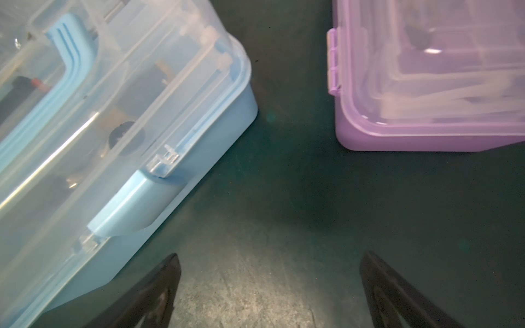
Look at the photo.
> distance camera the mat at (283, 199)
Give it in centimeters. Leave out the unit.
19.4
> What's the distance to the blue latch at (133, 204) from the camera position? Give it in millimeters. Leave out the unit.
128
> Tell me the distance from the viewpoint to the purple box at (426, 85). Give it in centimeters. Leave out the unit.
10.6
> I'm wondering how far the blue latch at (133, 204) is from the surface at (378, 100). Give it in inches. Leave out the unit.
7.0
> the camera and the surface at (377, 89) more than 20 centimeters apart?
Nope.
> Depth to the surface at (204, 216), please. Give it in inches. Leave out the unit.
8.0
